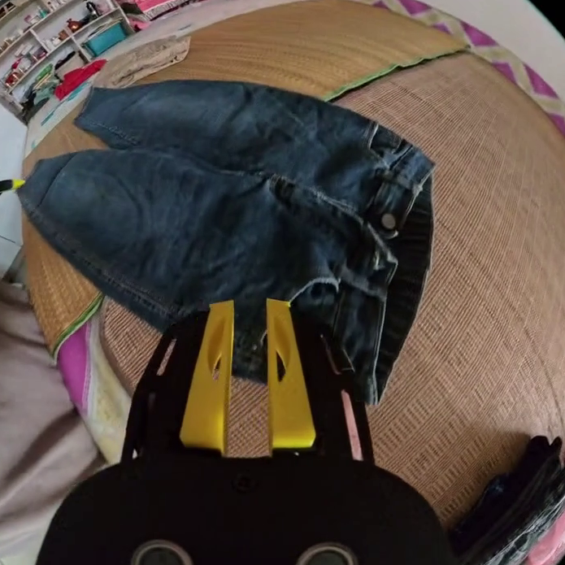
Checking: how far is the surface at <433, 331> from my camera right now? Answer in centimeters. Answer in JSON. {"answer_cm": 33}
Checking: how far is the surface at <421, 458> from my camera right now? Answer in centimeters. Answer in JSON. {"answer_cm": 28}
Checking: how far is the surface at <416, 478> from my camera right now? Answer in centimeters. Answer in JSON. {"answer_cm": 27}
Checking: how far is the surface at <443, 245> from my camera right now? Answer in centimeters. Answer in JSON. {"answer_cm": 37}
